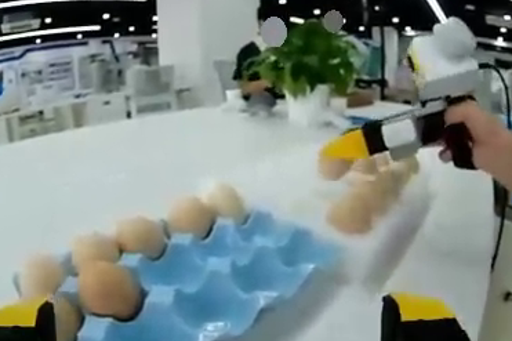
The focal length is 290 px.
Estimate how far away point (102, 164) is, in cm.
58.6
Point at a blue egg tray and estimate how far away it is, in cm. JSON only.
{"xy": [209, 286], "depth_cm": 18.9}
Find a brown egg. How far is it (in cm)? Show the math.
Pixel: (191, 217)
Edge pixels: (169, 212), (214, 220)
Size in pixels = √((214 - 169)² + (220 - 212)²) = 46 px
Physical size ≈ 4.2 cm
Distance = focal length · physical size / size in pixels = 290 · 4.2 / 46 = 26.5 cm
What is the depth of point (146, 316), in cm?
16.1
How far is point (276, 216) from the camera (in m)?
0.285
